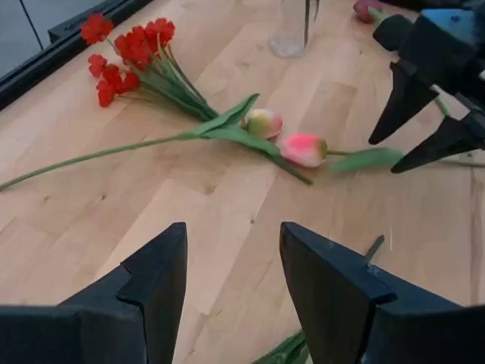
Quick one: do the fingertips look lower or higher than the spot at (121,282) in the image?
higher

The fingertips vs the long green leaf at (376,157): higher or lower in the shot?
lower

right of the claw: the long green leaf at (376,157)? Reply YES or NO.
YES

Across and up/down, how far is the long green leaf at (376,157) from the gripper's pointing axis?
right 17.6 cm; down 3.6 cm

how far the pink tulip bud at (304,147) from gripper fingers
23.7 cm

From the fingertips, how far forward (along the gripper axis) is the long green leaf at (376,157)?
24.4 cm

